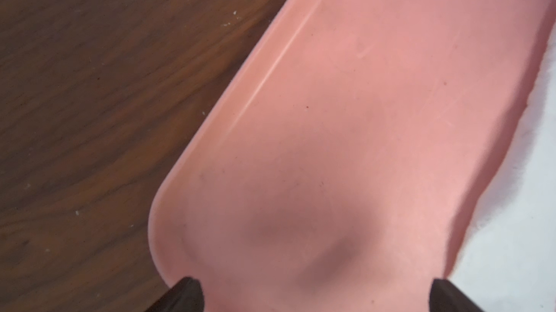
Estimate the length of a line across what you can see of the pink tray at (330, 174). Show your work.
Physical span ≈ 12.9 cm
Opposite edges: (276, 18), (508, 144)
Span in pixels = sqrt((508 - 276)^2 + (144 - 18)^2) = 264 px
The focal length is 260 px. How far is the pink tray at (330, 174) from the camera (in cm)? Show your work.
Depth = focal length * physical span / span in pixels = 260 * 12.9 / 264 = 12.7 cm
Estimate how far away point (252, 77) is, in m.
0.125
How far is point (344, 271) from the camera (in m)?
0.130
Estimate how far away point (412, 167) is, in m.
0.129
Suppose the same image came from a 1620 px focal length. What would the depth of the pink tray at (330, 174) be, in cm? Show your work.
Depth = focal length * physical span / span in pixels = 1620 * 12.9 / 264 = 79.2 cm
